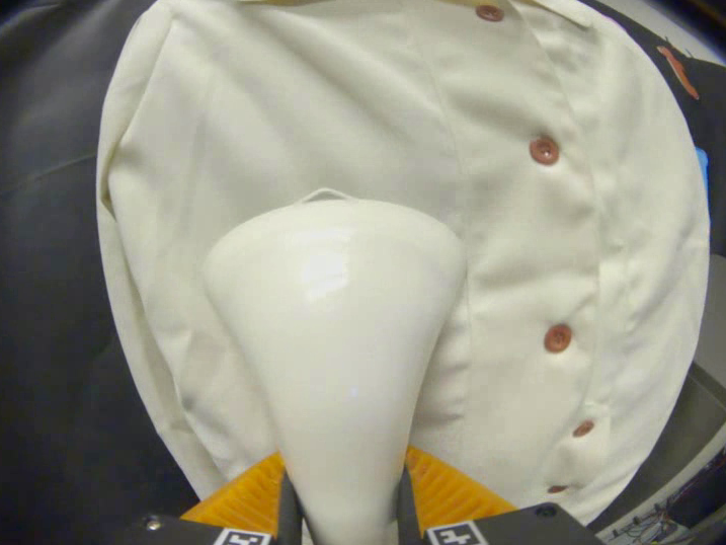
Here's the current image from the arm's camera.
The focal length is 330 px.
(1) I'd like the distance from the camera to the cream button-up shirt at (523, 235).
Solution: 5.2 in
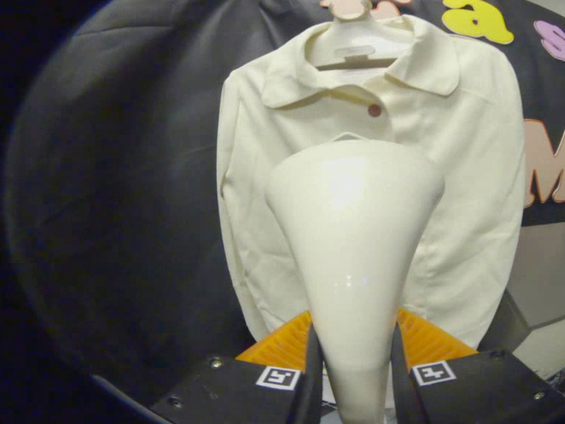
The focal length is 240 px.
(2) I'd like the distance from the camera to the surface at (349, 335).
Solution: 3.6 in
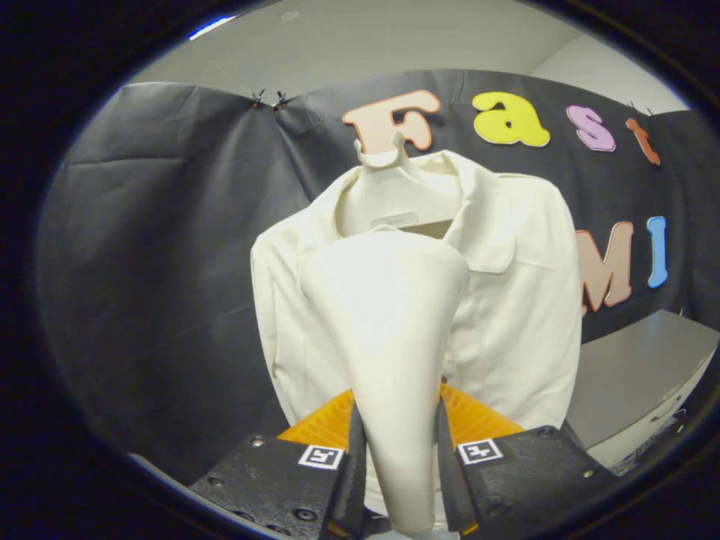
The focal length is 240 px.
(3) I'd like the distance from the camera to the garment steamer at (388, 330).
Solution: 3.9 in
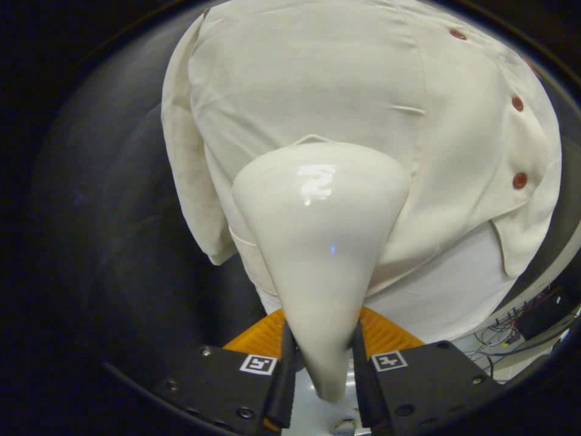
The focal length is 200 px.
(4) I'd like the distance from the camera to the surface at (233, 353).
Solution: 2.6 in
